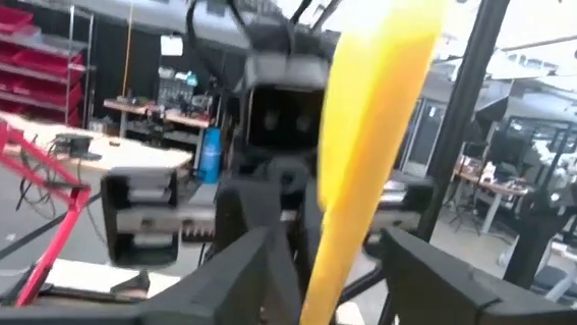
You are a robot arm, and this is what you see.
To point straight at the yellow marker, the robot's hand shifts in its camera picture up.
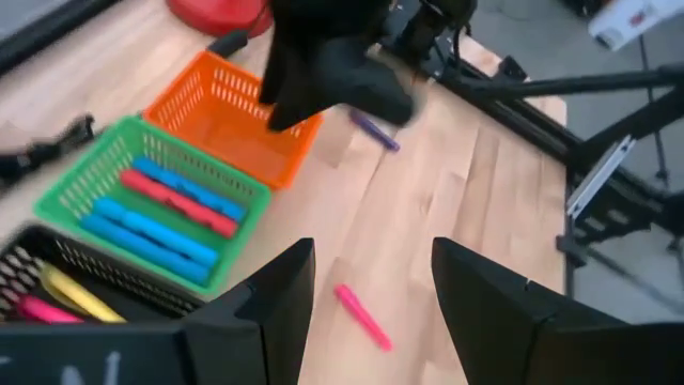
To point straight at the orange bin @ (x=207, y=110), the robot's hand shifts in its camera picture up.
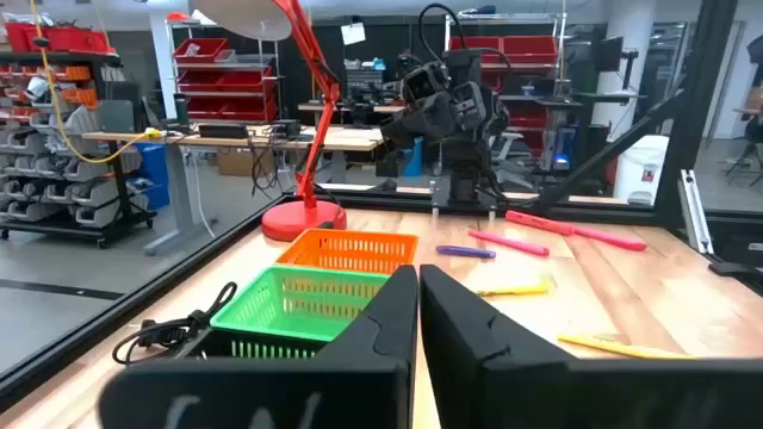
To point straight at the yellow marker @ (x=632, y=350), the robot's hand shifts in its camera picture down.
